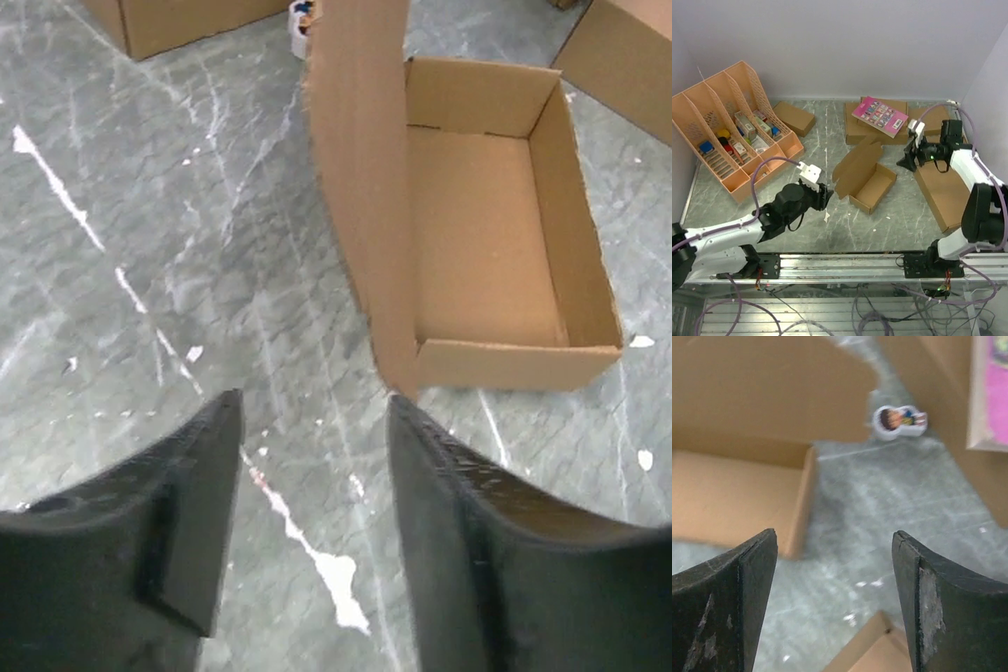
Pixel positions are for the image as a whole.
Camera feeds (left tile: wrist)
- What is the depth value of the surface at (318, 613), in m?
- 0.236 meters or so.
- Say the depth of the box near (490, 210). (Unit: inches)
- The camera is 13.3 inches from the box near (490, 210).
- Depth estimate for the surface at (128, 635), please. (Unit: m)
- Estimated at 0.076 meters.
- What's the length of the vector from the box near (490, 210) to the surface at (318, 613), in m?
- Around 0.244 meters.
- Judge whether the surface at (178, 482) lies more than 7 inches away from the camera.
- no
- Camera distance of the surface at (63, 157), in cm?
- It's 30.7 centimeters away.
